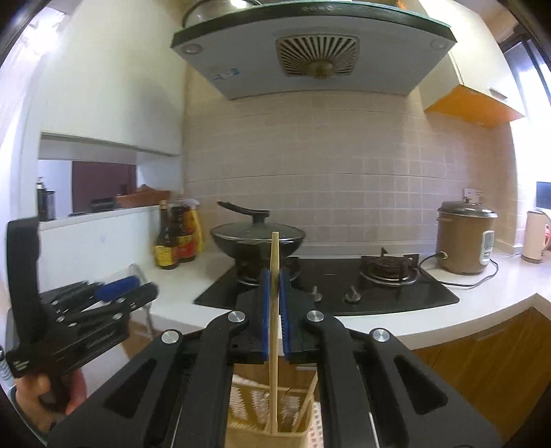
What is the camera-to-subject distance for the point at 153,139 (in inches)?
29.92

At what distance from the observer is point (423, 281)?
532 mm

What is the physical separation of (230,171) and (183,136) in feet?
1.13

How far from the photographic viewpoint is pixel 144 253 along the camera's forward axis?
0.73m

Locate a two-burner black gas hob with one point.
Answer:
(344, 289)

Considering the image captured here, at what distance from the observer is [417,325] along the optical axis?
1.123 feet

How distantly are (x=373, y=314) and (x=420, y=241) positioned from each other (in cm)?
63.7

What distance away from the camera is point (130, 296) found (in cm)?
15.3

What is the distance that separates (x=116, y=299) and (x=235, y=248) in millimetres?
452

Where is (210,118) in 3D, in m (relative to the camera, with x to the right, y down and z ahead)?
(-0.320, -0.530, 0.938)

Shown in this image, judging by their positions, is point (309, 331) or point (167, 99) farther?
point (167, 99)

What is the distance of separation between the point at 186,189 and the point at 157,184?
0.619 feet

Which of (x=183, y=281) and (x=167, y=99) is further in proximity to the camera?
(x=167, y=99)

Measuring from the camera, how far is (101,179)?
1.01 meters

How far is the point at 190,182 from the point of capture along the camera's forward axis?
1008 mm

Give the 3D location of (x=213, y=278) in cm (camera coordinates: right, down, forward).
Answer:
(-20.5, 18.4, 68.2)

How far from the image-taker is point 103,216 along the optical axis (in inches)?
20.98

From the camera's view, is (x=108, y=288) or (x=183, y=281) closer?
(x=108, y=288)

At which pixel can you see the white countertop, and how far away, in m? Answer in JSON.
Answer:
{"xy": [179, 293], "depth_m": 0.569}
